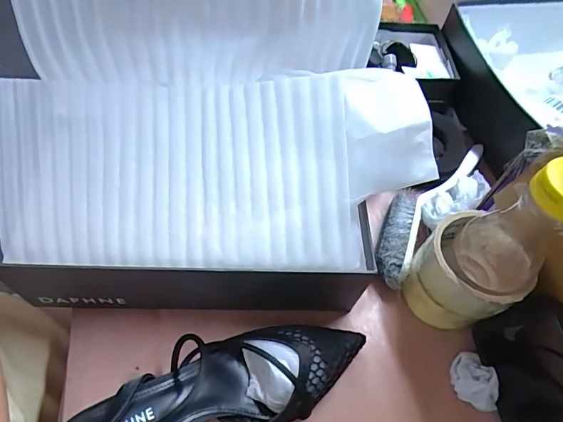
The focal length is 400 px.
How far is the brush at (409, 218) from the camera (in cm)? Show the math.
Edges: (478, 144), (388, 286)
Actual size across the line of sight ~ 18.8 cm
Size in the image = sqrt((478 - 388)**2 + (286 - 144)**2) = 168 px
Depth = focal length * actual size / size in the image = 400 * 18.8 / 168 = 44.8 cm
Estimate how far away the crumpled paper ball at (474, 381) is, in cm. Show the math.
Edges: (476, 353), (476, 409)
Actual size across the line of sight ~ 4.9 cm
Size in the image = 409 - 353 = 56 px
Depth = focal length * actual size / size in the image = 400 * 4.9 / 56 = 35.0 cm
